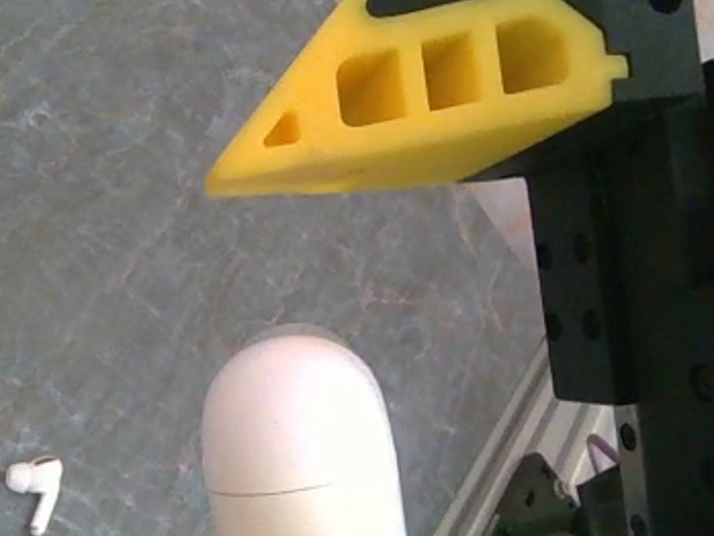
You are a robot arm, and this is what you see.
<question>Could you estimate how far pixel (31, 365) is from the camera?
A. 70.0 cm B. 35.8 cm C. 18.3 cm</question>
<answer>B. 35.8 cm</answer>
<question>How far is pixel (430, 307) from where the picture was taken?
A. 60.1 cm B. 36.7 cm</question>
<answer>A. 60.1 cm</answer>
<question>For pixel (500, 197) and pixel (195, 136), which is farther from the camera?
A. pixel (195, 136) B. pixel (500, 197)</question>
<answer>B. pixel (500, 197)</answer>
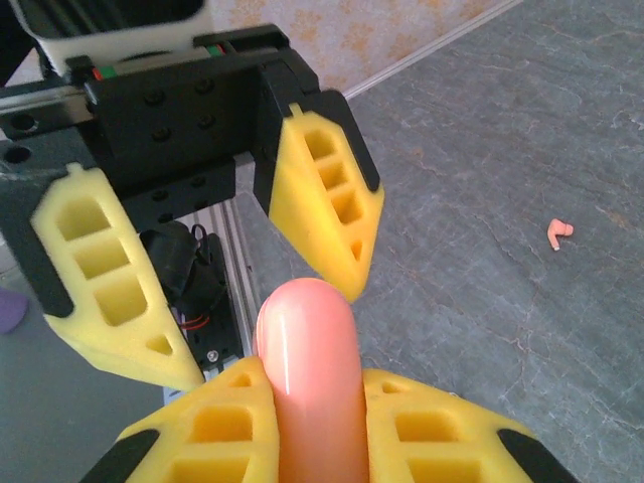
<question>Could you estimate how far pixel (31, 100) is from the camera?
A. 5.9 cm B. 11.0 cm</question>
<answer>B. 11.0 cm</answer>
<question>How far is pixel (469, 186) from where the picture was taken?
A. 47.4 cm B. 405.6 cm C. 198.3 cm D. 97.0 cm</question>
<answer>A. 47.4 cm</answer>
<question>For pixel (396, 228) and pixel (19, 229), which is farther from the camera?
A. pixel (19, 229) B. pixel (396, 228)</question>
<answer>B. pixel (396, 228)</answer>
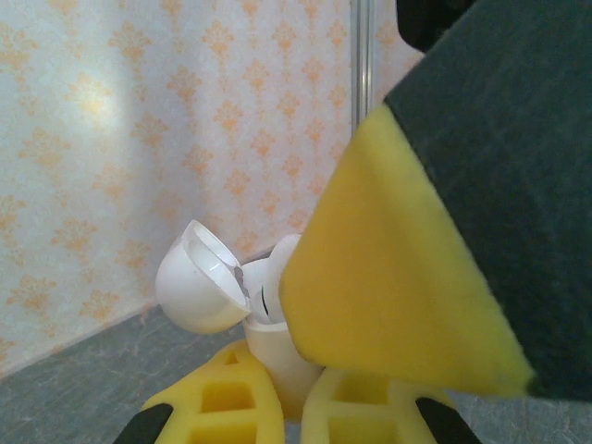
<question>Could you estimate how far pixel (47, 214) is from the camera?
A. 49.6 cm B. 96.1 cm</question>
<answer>A. 49.6 cm</answer>
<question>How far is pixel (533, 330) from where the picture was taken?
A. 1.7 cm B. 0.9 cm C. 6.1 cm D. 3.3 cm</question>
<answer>D. 3.3 cm</answer>
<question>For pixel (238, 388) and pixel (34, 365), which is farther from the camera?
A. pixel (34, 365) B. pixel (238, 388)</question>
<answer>A. pixel (34, 365)</answer>
